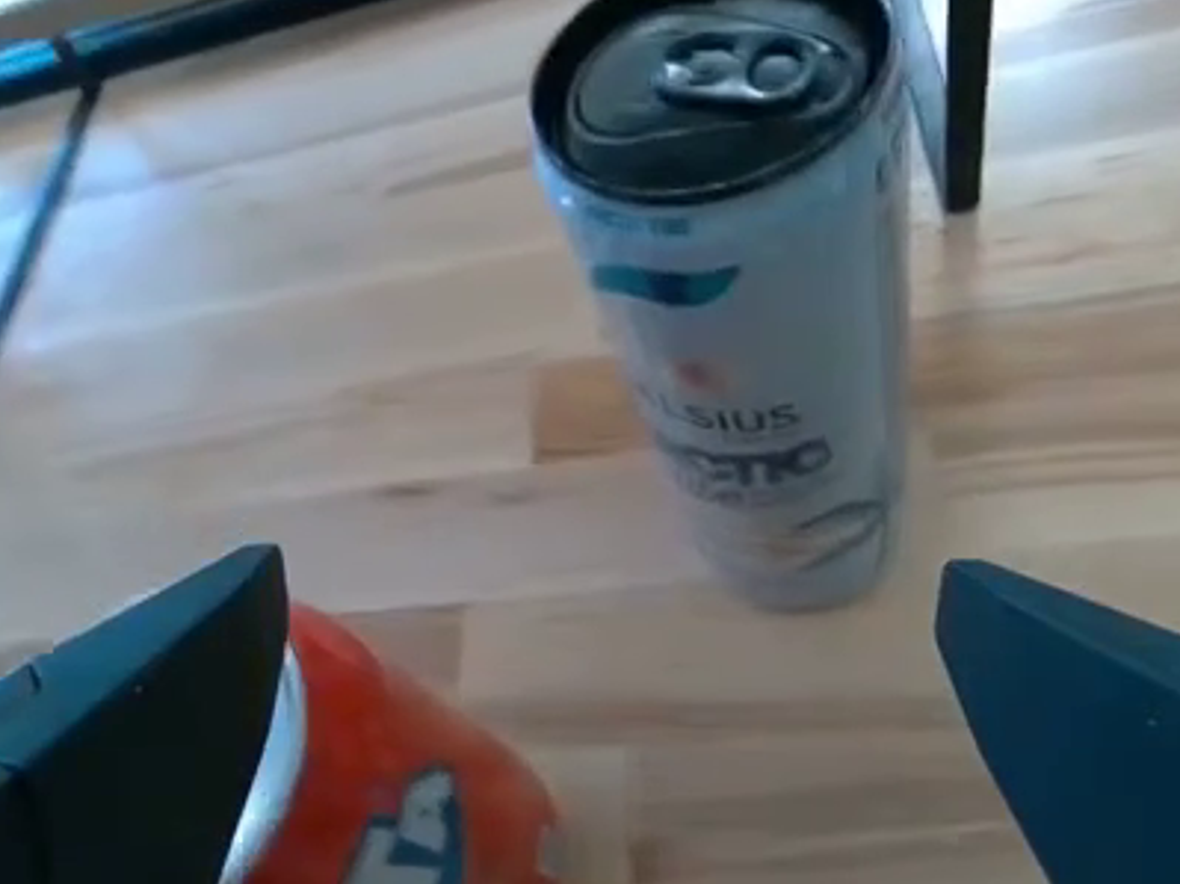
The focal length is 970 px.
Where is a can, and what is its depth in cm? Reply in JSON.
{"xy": [720, 107], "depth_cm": 14.7}
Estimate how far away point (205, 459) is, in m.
0.35
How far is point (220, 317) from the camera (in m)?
0.39
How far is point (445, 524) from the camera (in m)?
0.30
